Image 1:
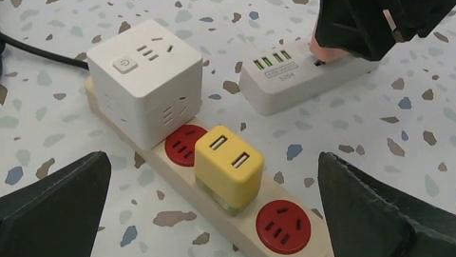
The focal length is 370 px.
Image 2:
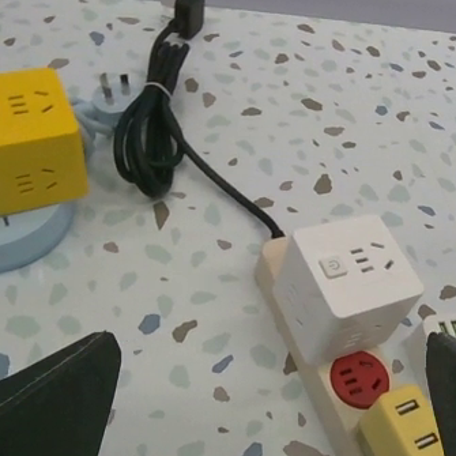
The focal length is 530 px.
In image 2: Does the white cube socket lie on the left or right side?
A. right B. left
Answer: A. right
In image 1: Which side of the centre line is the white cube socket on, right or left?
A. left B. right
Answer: A. left
